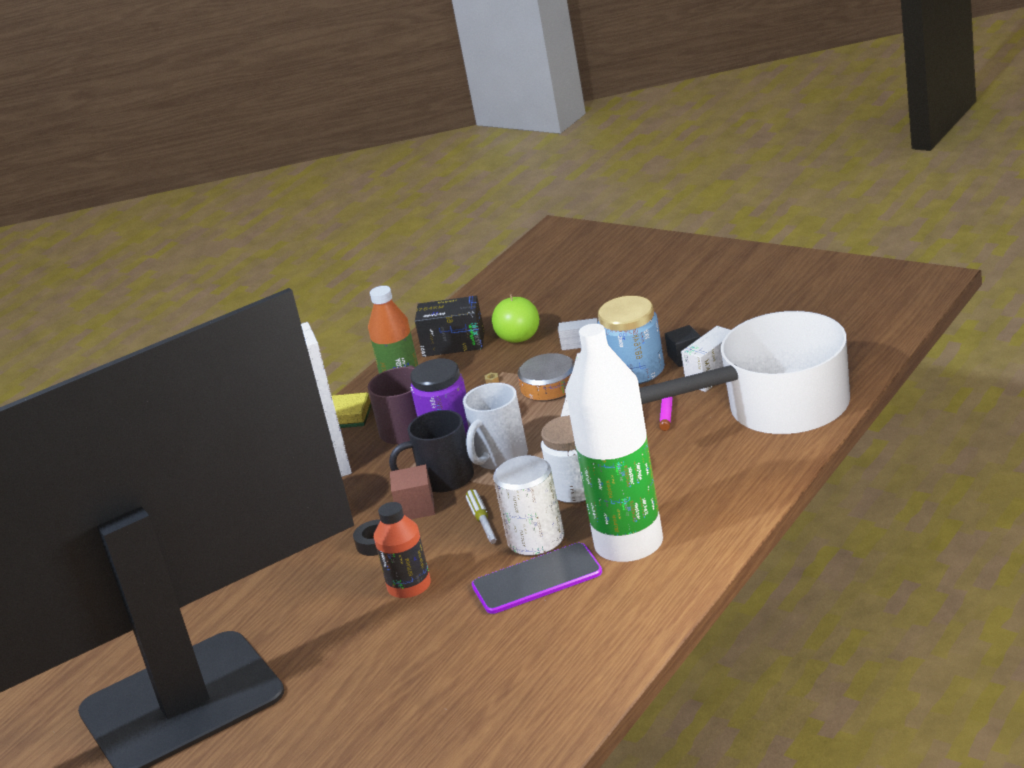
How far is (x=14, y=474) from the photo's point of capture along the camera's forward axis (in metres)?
2.05

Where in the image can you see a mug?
[494,425]

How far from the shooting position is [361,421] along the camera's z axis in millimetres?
2762

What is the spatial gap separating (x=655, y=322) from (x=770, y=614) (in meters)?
1.01

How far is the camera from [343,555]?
98.06 inches

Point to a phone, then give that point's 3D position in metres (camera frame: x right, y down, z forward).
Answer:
[536,578], at (0.031, 0.243, 2.359)

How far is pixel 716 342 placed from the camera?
8.794 feet

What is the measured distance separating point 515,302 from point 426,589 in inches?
24.62

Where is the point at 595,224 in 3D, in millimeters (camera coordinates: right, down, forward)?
(142, -271, 3207)

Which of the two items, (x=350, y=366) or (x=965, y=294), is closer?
(x=965, y=294)

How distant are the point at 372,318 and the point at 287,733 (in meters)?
0.74

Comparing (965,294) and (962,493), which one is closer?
(965,294)

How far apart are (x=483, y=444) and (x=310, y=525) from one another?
0.38 metres

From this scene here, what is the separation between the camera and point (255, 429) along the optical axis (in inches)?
86.17

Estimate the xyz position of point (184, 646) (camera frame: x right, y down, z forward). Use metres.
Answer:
(-0.384, 0.308, 2.217)

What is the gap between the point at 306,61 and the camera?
5.64 m

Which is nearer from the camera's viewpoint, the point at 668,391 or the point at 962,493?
the point at 668,391

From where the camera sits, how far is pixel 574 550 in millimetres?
2396

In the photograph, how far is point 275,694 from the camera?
224.8cm
